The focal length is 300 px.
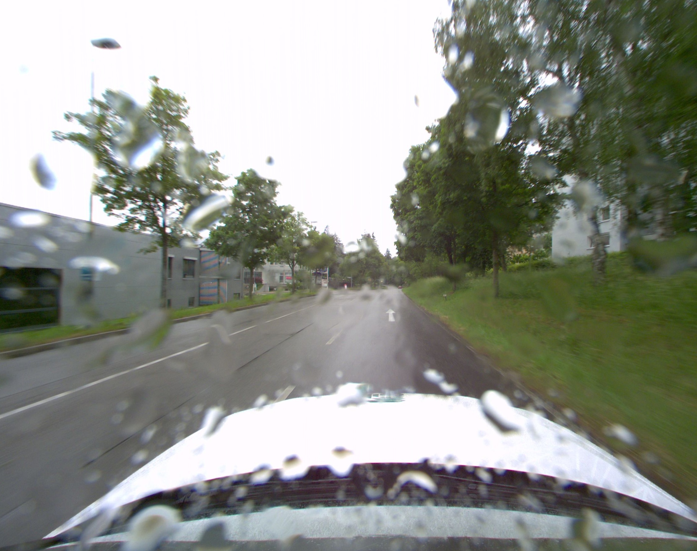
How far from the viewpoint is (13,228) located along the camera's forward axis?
1507 centimetres

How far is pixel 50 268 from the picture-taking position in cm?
1669

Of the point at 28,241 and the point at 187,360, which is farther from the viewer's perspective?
the point at 28,241

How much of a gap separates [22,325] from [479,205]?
22.9 metres

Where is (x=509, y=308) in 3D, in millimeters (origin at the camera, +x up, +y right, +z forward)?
(-1274, 6383, 11394)

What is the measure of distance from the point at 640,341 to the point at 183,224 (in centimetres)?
1668

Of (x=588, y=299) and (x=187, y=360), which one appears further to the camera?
(x=588, y=299)

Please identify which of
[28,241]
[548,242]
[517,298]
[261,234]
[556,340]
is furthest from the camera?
[548,242]

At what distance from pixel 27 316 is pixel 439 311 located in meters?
23.2

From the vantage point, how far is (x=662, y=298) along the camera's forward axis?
16.9 feet

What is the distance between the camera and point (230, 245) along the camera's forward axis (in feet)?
64.9

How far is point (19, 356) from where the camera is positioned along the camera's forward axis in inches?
277

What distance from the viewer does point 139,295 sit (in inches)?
883

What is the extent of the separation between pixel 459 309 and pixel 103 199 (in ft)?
51.3

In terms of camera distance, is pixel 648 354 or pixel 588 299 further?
pixel 588 299

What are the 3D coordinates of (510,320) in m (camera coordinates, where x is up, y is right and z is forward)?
(-1.52, 5.63, 10.03)

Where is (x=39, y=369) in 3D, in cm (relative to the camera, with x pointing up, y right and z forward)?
(-165, -543, 589)

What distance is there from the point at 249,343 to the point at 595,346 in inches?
303

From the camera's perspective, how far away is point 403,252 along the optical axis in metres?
31.9

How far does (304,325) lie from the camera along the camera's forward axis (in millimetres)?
10321

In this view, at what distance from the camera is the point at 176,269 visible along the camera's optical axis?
28822mm

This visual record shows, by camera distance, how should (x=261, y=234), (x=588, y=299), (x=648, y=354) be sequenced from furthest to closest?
(x=261, y=234) > (x=588, y=299) > (x=648, y=354)

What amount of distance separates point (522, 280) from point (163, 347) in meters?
13.6
